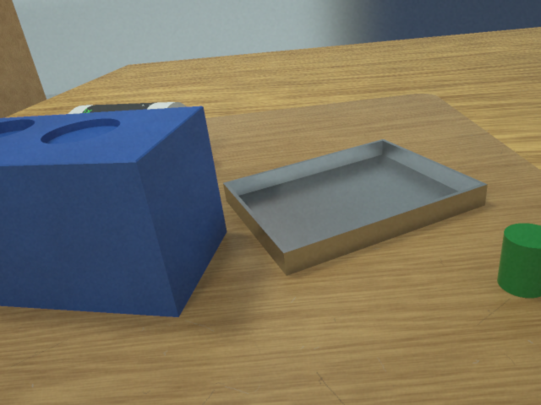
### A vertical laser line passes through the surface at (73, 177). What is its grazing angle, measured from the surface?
0°.

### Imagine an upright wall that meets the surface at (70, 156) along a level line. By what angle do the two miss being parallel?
90°.

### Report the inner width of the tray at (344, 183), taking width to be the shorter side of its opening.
0.084 m.

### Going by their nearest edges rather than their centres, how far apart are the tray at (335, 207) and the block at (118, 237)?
0.011 m.

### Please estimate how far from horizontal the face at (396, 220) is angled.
89°.

